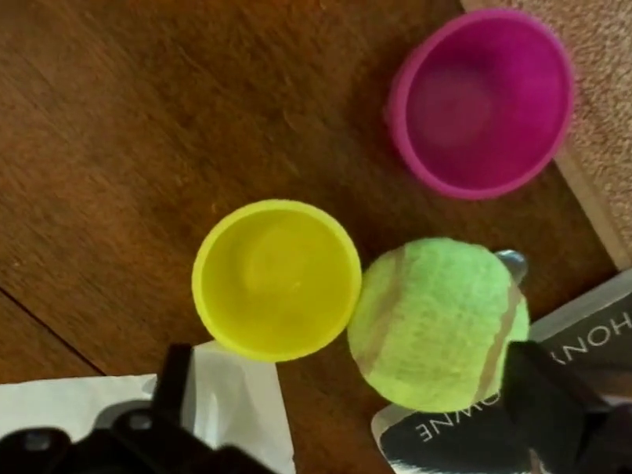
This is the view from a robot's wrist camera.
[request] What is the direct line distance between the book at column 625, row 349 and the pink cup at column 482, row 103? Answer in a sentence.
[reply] The distance from the book to the pink cup at column 482, row 103 is 12.1 centimeters.
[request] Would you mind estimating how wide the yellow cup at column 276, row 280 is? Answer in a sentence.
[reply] From the image, the width of the yellow cup at column 276, row 280 is estimated at 5.9 centimeters.
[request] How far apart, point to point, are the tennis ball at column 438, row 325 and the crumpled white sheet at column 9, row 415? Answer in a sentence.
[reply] Taking depth into account, the tennis ball and the crumpled white sheet are 18.0 centimeters apart.
